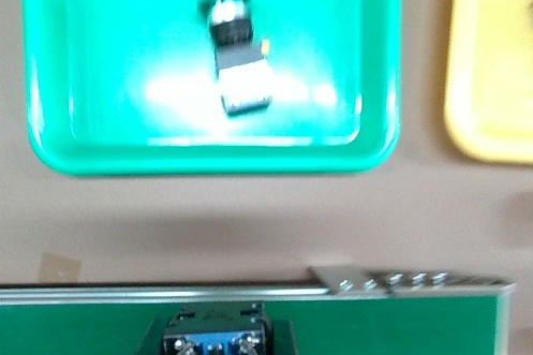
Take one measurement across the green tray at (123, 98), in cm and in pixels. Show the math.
True span: about 25.1 cm
Edges: (26, 54), (399, 54)
Apparent span = 399 - 26 = 373 px
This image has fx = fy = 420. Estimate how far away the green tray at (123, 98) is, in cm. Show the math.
Depth = focal length * true span / apparent span = 420 * 25.1 / 373 = 28.3 cm
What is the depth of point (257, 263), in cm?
31.6
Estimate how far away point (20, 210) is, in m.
0.30
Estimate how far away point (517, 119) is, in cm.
31.7
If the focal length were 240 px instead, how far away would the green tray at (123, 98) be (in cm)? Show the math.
Depth = focal length * true span / apparent span = 240 * 25.1 / 373 = 16.2 cm
